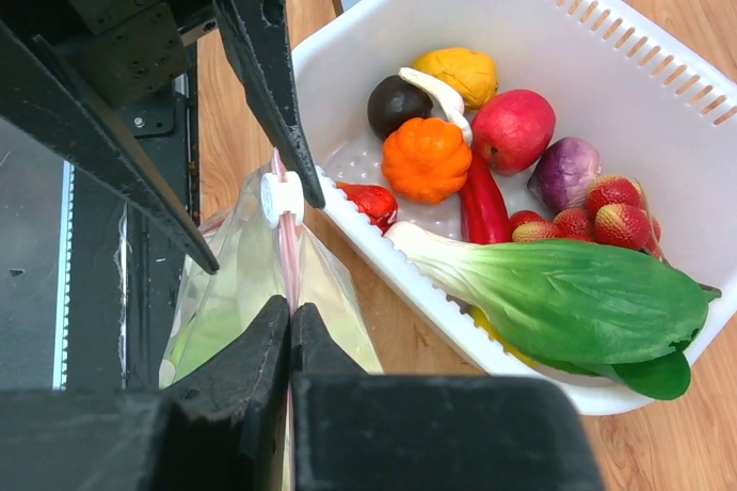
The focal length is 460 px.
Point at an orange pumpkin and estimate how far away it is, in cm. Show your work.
Pixel: (427, 155)
Endpoints: (383, 160), (470, 160)
Apparent size = 470 - 383 = 87 px
True size ≈ 7.8 cm
Depth = focal length · true size / apparent size = 460 · 7.8 / 87 = 41.2 cm
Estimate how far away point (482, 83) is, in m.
0.444
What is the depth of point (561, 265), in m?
0.308
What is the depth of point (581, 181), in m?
0.404
